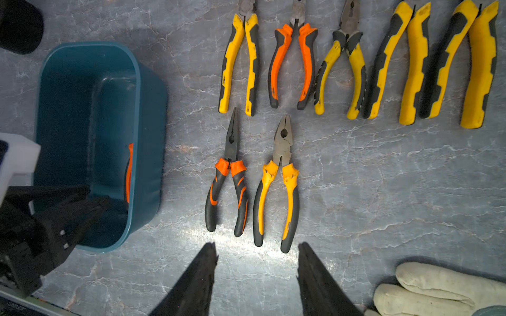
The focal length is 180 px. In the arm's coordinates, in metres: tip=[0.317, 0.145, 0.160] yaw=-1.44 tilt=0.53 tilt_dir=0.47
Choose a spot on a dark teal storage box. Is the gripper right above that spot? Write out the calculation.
Dark teal storage box: at (148, 115)
Where the gripper would land: (276, 196)
Offset right in the image ≈ -0.161 m
Offset up in the image ≈ 0.100 m
Image right, in the arm's axes = (cos(yaw), sin(yaw)) = (cos(-1.44), sin(-1.44)) = (0.130, -0.991)
Image up, in the arm's axes = (-sin(yaw), cos(yaw)) = (0.991, 0.130)
Move = offset right · image right + offset up · image up = -0.161 · (0.130, -0.991) + 0.100 · (0.991, 0.130) = (0.078, 0.173) m
Target = tip + move = (0.317, 0.145) + (0.078, 0.173) = (0.395, 0.318) m
Length of the move = √(0.078² + 0.173²) = 0.190 m
Lined up (within 0.02 m)? 0.190 ≥ 0.02, so no
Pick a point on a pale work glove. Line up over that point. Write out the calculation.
Pale work glove: at (438, 290)
Where the gripper would land: (276, 196)
Offset right in the image ≈ 0.183 m
Offset up in the image ≈ -0.090 m
Image right, in the arm's axes = (cos(yaw), sin(yaw)) = (cos(-1.44), sin(-1.44)) = (0.130, -0.991)
Image up, in the arm's axes = (-sin(yaw), cos(yaw)) = (0.991, 0.130)
Move = offset right · image right + offset up · image up = 0.183 · (0.130, -0.991) + (-0.090) · (0.991, 0.130) = (-0.065, -0.193) m
Target = tip + move = (0.317, 0.145) + (-0.065, -0.193) = (0.252, -0.048) m
Length of the move = √((-0.065)² + (-0.193)²) = 0.204 m
Lined up to begin with (within 0.02 m)? 0.204 ≥ 0.02, so no
